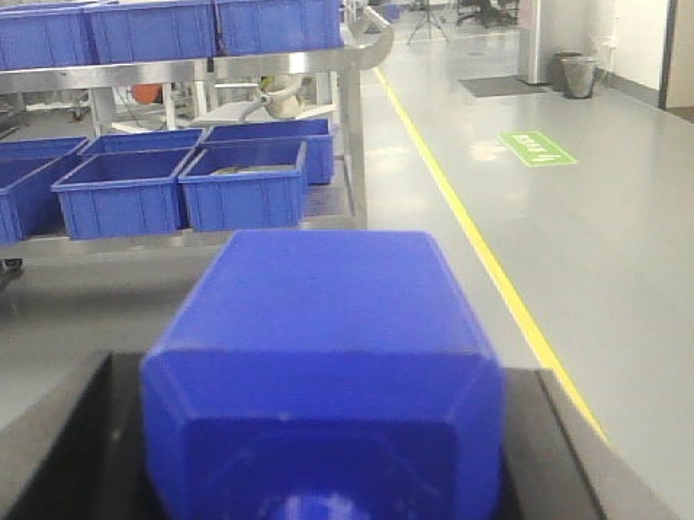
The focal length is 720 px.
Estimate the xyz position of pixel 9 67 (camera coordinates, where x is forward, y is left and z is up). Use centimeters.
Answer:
(198.1, 95.2, 54.4)

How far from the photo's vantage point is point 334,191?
2371mm

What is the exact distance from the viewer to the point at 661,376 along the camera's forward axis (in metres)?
1.990

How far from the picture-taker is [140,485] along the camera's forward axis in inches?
3.34

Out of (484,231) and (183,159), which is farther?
(484,231)

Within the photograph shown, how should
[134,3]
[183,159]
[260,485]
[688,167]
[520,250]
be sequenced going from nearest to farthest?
[260,485], [134,3], [183,159], [520,250], [688,167]

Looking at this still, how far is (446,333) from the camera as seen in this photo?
85mm

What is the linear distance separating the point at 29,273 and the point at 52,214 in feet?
2.364

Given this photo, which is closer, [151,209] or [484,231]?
[151,209]

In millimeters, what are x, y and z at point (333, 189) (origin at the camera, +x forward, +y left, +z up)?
(2390, 46, 236)

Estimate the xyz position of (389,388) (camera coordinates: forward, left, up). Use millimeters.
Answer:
(78, -5, -14)

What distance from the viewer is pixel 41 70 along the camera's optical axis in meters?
1.913

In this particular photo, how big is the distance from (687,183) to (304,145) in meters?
1.995

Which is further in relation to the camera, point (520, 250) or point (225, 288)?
point (520, 250)

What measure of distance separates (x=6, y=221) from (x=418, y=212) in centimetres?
178.8

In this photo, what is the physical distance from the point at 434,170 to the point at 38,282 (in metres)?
2.043

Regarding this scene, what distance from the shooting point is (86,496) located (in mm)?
83

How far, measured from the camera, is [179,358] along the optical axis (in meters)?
0.080

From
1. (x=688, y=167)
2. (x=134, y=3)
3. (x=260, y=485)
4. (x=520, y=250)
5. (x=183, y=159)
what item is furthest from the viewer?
(x=688, y=167)

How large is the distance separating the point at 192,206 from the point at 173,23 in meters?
0.497

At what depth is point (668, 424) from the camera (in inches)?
70.90

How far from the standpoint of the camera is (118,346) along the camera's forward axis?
7.345 feet

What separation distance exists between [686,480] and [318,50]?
4.450 ft
